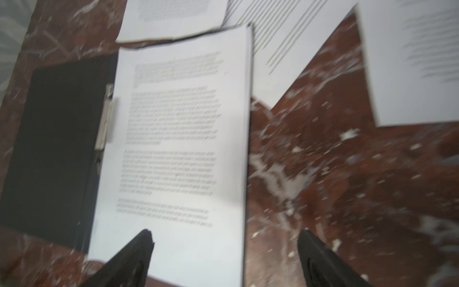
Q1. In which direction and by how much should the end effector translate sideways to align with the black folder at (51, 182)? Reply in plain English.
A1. To line the gripper up with the black folder at (51, 182), it needs to move 297 mm to the left.

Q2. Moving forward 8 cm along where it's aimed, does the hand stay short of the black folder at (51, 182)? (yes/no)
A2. yes

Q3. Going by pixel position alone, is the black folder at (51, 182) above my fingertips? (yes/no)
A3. Yes.

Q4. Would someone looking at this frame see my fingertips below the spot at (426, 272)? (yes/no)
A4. No.

